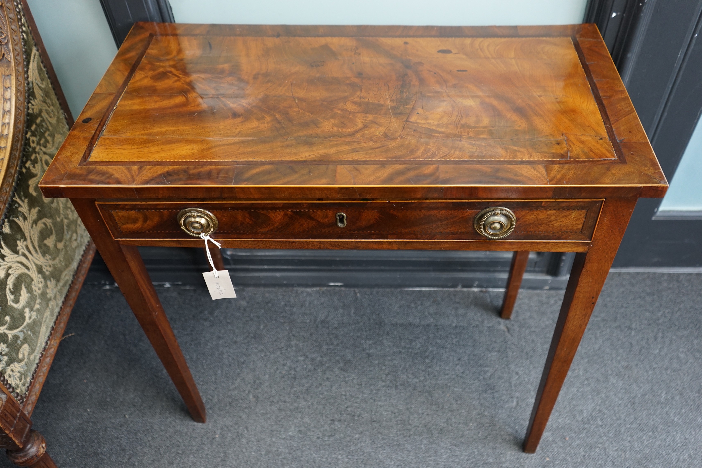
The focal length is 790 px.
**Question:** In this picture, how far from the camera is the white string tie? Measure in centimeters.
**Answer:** The white string tie sits about 104.7 cm away.

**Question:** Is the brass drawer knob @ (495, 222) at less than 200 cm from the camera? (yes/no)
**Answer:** yes

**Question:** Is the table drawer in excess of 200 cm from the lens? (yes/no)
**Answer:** no

